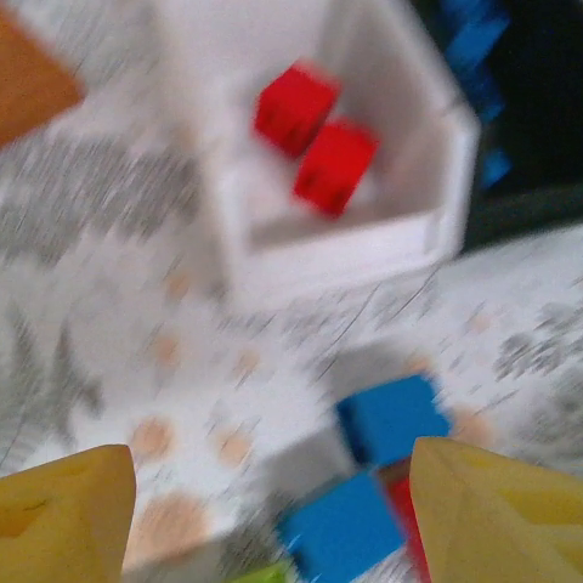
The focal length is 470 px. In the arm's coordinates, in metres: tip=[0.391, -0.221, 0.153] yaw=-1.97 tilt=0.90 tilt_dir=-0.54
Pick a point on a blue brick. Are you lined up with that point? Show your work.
Blue brick: at (341, 533)
Going straight down, the gripper lands at: (224, 493)
Error right in the image ≈ 0.045 m
Error up in the image ≈ -0.017 m
Image right, in the arm's axes = (cos(yaw), sin(yaw)) = (cos(-1.97), sin(-1.97)) = (-0.389, -0.921)
Image up, in the arm's axes = (-sin(yaw), cos(yaw)) = (0.921, -0.389)
Move = error right × image right + error up × image up = 0.045 × (-0.389, -0.921) + (-0.017) × (0.921, -0.389) = (-0.033, -0.035) m
Goal = tip + move = (0.391, -0.221) + (-0.033, -0.035) = (0.358, -0.256) m
Length of the move = √((-0.033)² + (-0.035)²) = 0.048 m
Lined up (within 0.02 m)? 0.048 ≥ 0.02, so no
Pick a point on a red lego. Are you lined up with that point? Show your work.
Red lego: at (296, 103)
Going straight down, the gripper lands at: (224, 493)
Error right in the image ≈ 0.033 m
Error up in the image ≈ 0.196 m
Image right, in the arm's axes = (cos(yaw), sin(yaw)) = (cos(-1.97), sin(-1.97)) = (-0.389, -0.921)
Image up, in the arm's axes = (-sin(yaw), cos(yaw)) = (0.921, -0.389)
Move = error right × image right + error up × image up = 0.033 × (-0.389, -0.921) + 0.196 × (0.921, -0.389) = (0.168, -0.107) m
Goal = tip + move = (0.391, -0.221) + (0.168, -0.107) = (0.559, -0.328) m
Length of the move = √(0.168² + (-0.107)²) = 0.199 m
Lined up (within 0.02 m)? 0.199 ≥ 0.02, so no
